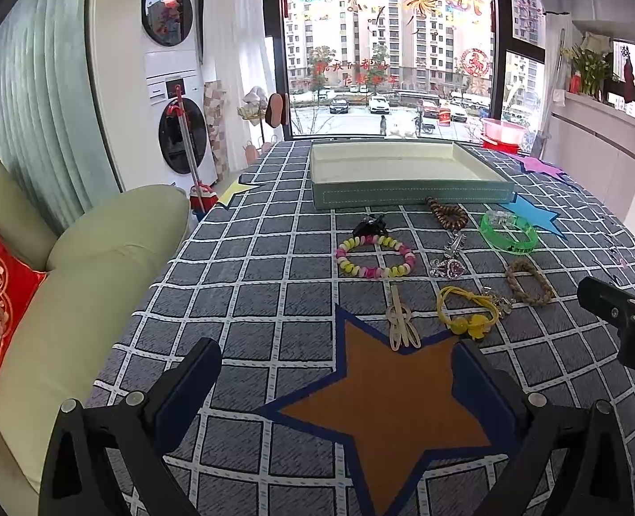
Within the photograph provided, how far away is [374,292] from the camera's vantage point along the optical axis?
0.219m

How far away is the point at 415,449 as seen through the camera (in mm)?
118

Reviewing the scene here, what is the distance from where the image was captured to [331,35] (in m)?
1.589

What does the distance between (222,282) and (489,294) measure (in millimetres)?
239

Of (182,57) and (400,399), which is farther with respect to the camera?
(182,57)

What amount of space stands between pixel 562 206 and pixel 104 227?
96.0 cm

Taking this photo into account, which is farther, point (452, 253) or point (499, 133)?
point (499, 133)

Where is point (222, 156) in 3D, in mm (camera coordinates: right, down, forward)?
(-729, -765, 1902)

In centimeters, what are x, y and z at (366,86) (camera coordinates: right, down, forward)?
(36.3, -135.6, 183.9)

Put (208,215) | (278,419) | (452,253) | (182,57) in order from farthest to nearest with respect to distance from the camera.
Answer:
1. (182,57)
2. (208,215)
3. (452,253)
4. (278,419)

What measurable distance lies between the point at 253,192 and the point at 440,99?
6.910 ft

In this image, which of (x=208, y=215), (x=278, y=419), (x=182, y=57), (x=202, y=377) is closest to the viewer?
(x=202, y=377)

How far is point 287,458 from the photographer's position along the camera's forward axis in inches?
4.80

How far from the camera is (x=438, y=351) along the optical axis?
0.168 metres

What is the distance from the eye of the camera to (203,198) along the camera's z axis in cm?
133.4

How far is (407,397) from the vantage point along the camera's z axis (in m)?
0.145

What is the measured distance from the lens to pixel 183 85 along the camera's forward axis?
51.62 inches

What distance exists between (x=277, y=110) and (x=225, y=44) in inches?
29.58

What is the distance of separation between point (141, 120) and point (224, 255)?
967mm

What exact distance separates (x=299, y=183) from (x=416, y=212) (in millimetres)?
184

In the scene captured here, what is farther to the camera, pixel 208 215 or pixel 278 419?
pixel 208 215

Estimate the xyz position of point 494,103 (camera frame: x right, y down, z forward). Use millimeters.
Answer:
(1407, -1269, 1621)

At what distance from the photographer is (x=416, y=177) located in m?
0.394
